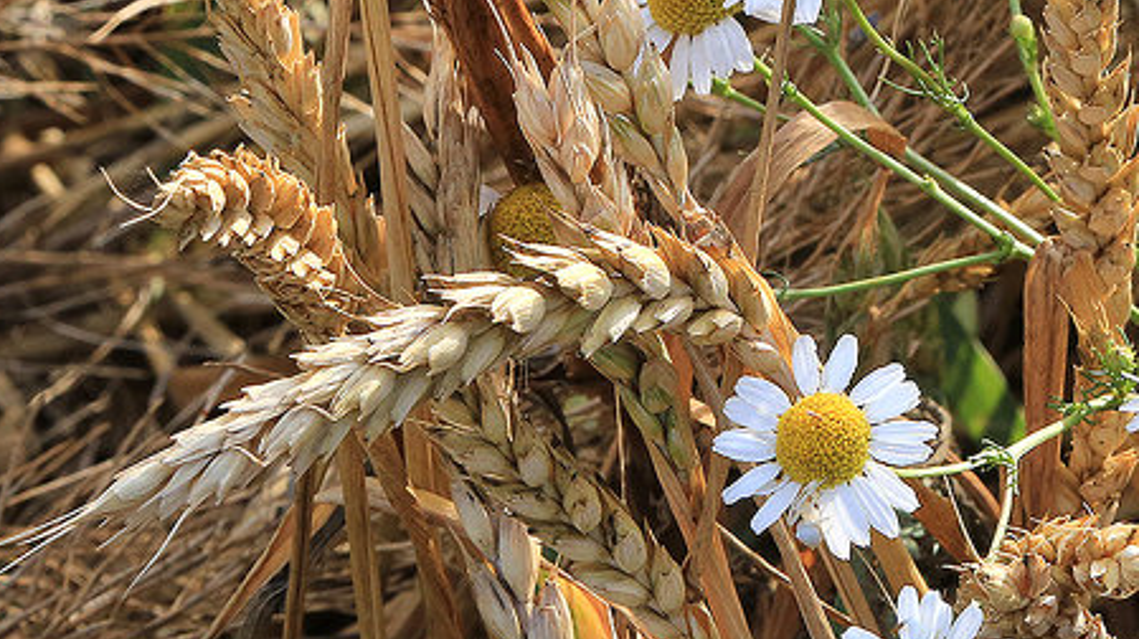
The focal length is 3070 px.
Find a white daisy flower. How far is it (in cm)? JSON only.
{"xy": [828, 447], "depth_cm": 39.2}
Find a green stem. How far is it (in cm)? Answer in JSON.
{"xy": [884, 161], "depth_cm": 44.1}
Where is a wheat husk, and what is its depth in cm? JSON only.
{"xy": [432, 363], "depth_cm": 36.1}
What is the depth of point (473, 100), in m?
0.440
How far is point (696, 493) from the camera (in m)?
0.422
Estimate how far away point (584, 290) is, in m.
0.371
